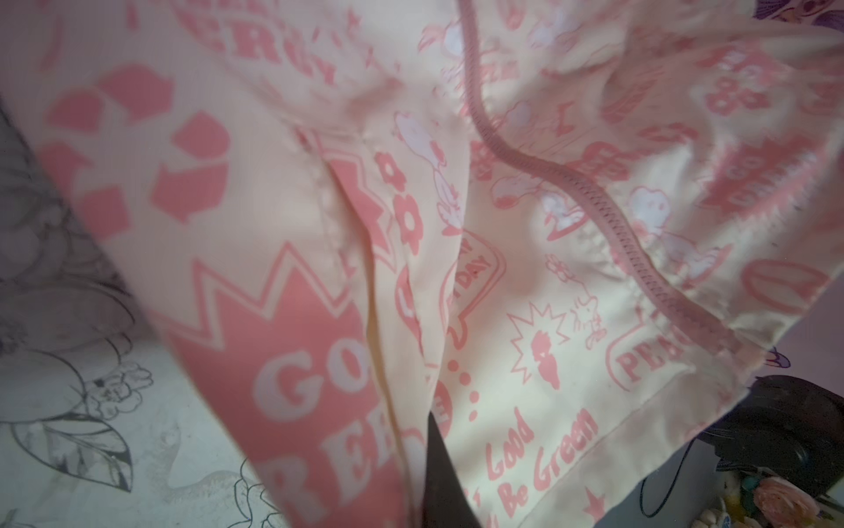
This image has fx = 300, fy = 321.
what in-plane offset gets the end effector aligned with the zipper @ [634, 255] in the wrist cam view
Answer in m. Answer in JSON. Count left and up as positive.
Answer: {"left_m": -0.103, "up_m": 0.029}
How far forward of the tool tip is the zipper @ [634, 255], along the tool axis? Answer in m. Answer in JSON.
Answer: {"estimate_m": 0.058}
